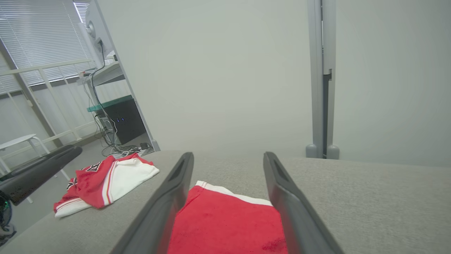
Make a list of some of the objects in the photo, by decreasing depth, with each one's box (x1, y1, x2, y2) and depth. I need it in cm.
white partition panel: [98, 0, 312, 156]; 70.9 cm
white partition panel: [333, 0, 451, 167]; 48.3 cm
red and white jersey: [54, 153, 159, 217]; 40.8 cm
red cloth: [54, 153, 153, 213]; 39.6 cm
red cloth: [168, 186, 288, 254]; 19.6 cm

